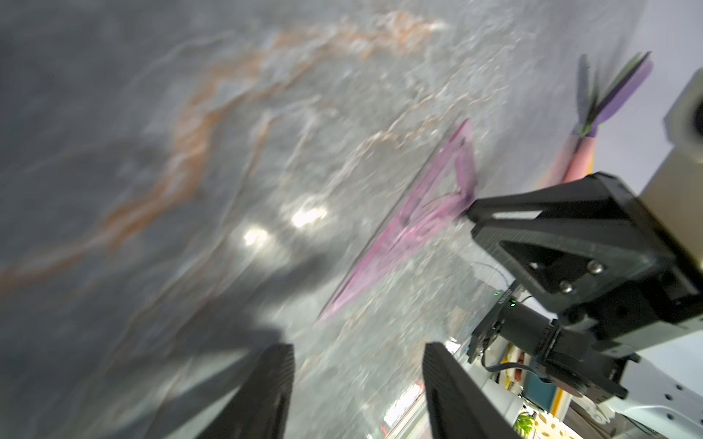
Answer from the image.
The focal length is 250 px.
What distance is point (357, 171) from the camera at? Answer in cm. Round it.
9
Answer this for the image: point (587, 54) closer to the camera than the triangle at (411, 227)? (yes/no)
No.
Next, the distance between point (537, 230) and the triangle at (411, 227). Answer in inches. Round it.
3
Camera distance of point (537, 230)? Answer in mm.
135
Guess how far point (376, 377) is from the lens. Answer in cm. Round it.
17
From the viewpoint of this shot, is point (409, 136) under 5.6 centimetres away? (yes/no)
No.
